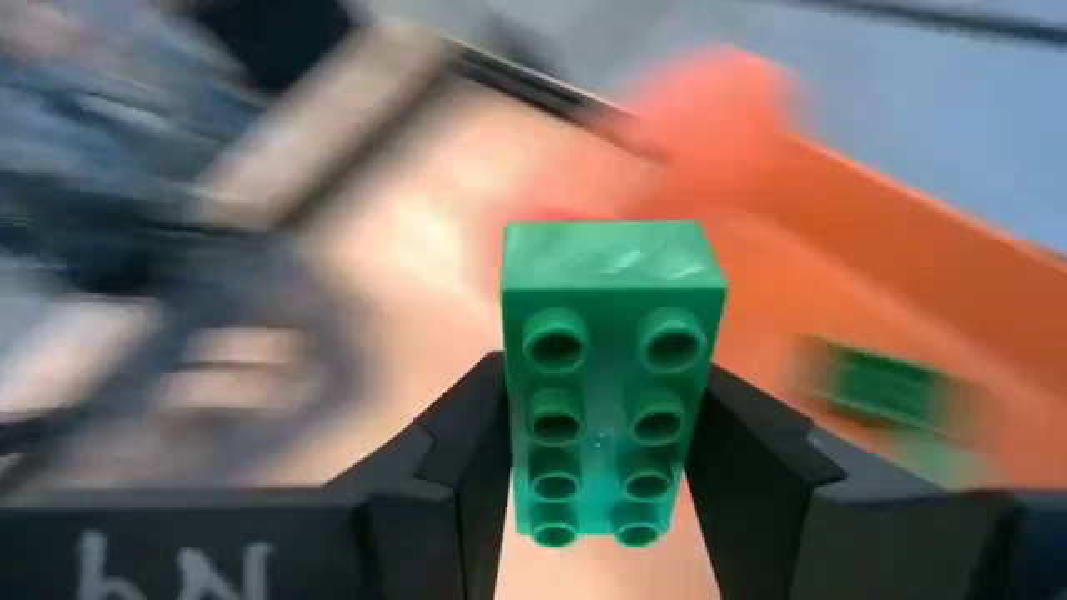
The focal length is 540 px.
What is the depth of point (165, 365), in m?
0.463
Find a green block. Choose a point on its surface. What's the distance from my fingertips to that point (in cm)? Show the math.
Where the fingertips would meet: pixel (582, 389), depth ~ 10.9 cm
Green block: pixel (612, 289), depth ~ 7.3 cm
Ahead = object depth - fingertip depth = 7.3 - 10.9 = -3.6 cm
Right of the fingertips ~ 0.1 cm
Down from the fingertips ~ -2.0 cm
Straight-line distance = sqrt(ahead**2 + right**2 + down**2) = sqrt((-3.6)**2 + 0.1**2 + (-2.0)**2) = 4.1 cm
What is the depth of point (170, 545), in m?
0.035
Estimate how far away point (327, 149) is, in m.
0.597
